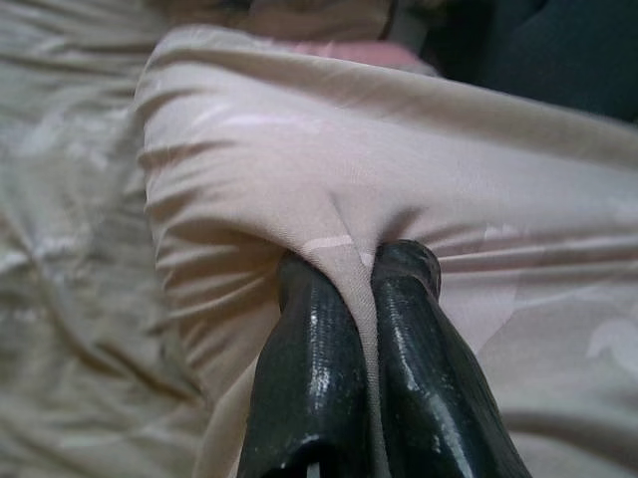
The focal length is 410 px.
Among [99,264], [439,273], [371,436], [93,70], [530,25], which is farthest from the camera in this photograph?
[530,25]

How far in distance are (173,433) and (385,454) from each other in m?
0.31

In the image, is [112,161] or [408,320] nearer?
[408,320]

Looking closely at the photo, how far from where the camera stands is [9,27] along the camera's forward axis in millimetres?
487

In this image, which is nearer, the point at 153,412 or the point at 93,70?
the point at 153,412

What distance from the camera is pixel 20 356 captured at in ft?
1.01

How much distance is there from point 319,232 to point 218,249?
0.182ft

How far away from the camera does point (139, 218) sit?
15.75 inches

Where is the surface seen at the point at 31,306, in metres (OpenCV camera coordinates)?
(-0.239, 0.055, 0.322)

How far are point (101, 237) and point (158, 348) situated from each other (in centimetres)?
12.1

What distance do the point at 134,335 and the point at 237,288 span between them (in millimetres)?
256

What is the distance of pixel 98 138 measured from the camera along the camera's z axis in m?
0.44

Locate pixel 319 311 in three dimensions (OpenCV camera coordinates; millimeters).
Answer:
(-1, 12, 66)

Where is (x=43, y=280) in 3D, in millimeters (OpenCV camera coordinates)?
(-236, 35, 332)

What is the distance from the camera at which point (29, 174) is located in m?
0.39

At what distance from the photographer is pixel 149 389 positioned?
324mm

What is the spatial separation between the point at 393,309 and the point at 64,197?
0.42m

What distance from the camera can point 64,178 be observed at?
1.304 ft

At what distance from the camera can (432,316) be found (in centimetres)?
6.4

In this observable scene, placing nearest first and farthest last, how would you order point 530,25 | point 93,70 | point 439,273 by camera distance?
point 439,273 → point 93,70 → point 530,25

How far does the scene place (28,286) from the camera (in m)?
0.33

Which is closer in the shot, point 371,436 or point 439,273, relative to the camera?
point 371,436

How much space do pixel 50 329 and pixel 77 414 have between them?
0.07 meters
